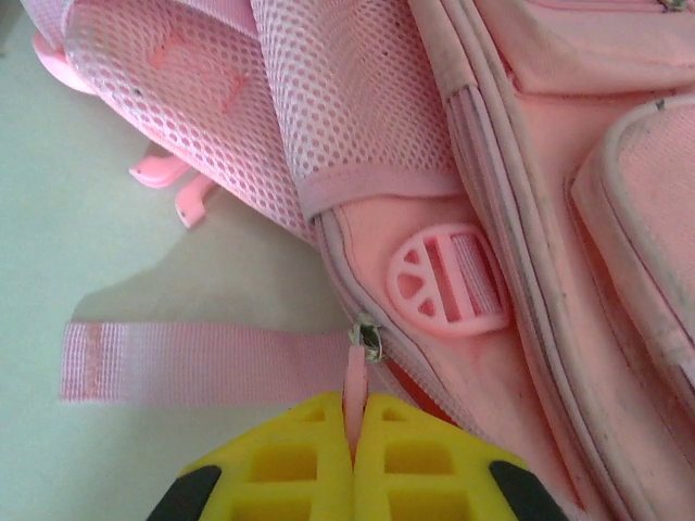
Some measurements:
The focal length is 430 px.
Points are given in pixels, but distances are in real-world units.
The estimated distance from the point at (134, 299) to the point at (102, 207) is 3 centimetres.
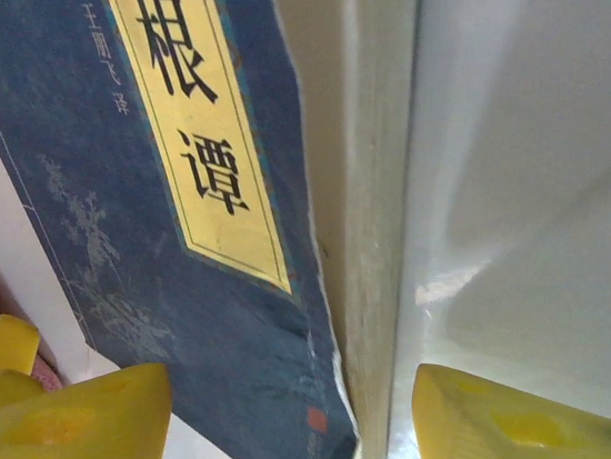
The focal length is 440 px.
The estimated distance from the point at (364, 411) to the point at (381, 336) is 2 centimetres.
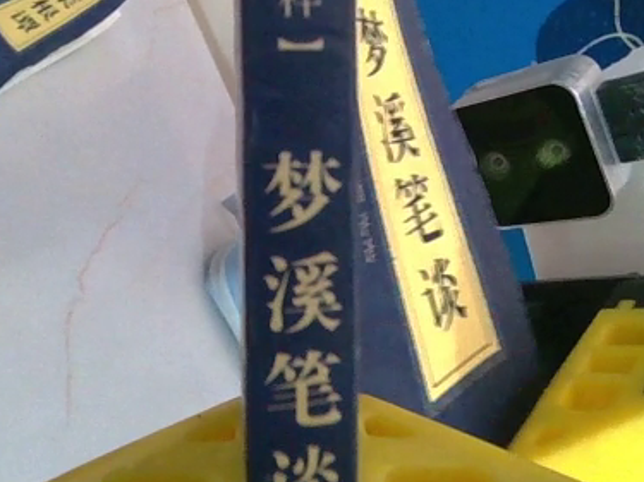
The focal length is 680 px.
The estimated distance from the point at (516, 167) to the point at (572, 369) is 7 centimetres.
